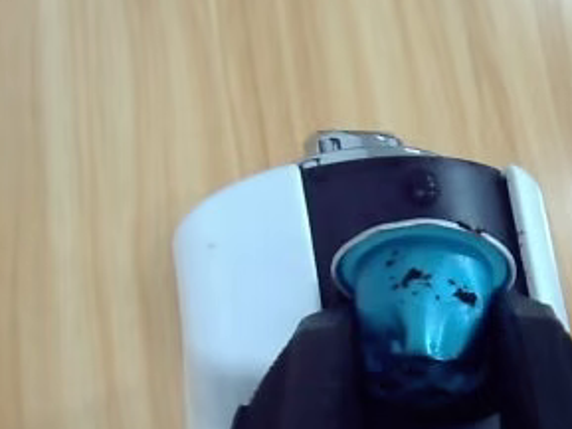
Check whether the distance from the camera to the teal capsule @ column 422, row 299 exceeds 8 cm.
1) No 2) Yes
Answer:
2
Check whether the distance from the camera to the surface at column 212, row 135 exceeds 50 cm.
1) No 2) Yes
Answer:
1
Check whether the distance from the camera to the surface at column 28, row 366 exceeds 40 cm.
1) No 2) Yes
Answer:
1
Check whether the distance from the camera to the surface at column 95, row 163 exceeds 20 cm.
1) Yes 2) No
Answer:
1
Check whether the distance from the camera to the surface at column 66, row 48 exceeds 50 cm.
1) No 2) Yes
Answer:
1
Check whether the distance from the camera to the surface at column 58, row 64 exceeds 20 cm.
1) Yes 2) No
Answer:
1
